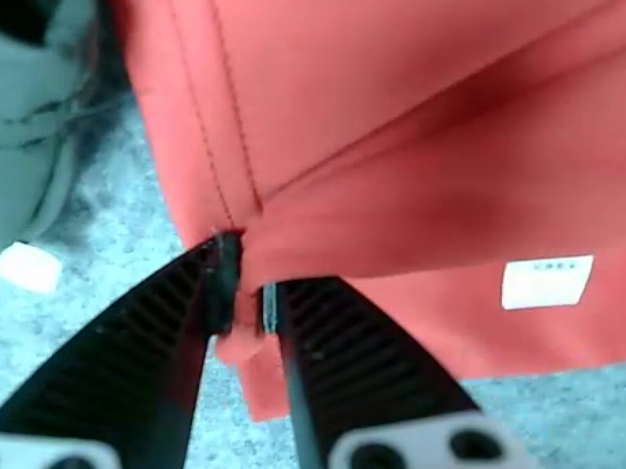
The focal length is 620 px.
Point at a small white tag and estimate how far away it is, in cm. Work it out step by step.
Location: (27, 266)
Edges: (0, 256), (57, 279)
Span in pixels = √((57 - 0)² + (279 - 256)²) = 61 px
Physical span ≈ 1.2 cm
Distance = focal length · physical span / span in pixels = 620 · 1.2 / 61 = 12.2 cm
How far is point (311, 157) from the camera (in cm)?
11.8
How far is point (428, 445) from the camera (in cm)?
7.5
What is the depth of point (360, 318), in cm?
10.0
